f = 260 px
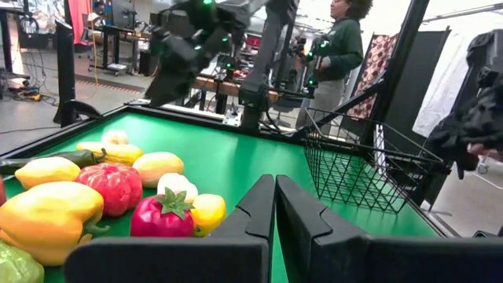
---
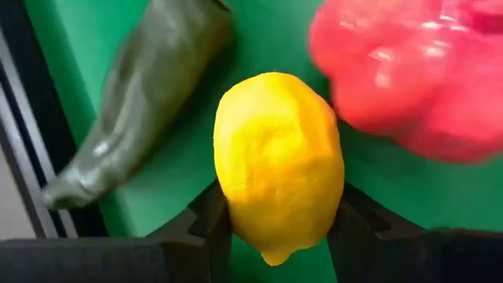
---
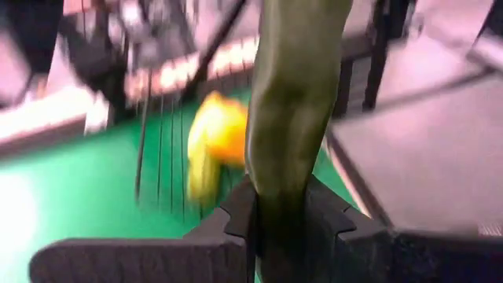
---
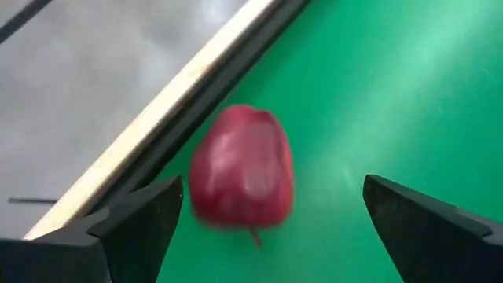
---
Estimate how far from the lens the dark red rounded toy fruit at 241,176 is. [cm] 12.8 centimetres
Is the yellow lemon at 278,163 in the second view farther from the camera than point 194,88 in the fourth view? no
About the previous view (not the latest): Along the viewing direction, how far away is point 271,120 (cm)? 8.0 centimetres
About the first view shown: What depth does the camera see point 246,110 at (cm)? 75.6 centimetres
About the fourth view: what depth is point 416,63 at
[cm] 21.1 centimetres
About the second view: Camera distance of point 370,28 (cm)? 6.0 centimetres
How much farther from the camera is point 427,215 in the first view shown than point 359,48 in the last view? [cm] 28.7 centimetres
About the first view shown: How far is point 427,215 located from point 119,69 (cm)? 568.1 centimetres
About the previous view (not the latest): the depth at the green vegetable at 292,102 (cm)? 7.9 centimetres
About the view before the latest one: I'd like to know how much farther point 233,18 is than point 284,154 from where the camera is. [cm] 36.9 centimetres
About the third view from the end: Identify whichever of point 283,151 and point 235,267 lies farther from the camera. point 235,267
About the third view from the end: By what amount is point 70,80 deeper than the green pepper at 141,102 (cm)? 4.5 centimetres
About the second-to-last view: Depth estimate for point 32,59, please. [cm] 21.7 centimetres
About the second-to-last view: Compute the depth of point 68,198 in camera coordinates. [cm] 44.4 centimetres
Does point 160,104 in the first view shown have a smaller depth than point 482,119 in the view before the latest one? yes
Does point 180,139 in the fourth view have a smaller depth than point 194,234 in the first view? yes
